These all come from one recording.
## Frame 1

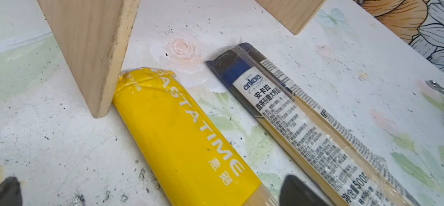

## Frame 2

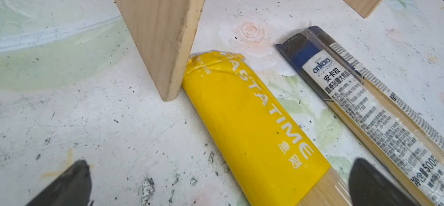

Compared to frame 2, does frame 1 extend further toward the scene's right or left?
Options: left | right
right
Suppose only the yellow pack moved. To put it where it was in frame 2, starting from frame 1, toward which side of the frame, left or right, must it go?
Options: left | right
right
